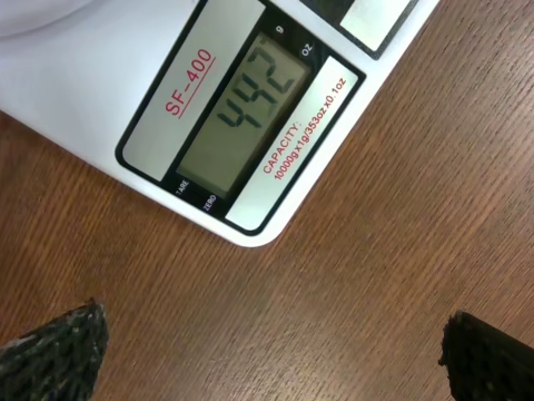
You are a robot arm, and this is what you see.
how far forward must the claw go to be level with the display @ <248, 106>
1.9 in
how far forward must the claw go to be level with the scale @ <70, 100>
1.7 in
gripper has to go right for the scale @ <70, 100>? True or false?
false
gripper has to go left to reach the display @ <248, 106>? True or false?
true
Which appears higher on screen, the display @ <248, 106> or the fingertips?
the display @ <248, 106>
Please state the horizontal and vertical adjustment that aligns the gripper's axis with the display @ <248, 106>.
left 0.4 in / up 1.9 in
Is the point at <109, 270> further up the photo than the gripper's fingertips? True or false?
true
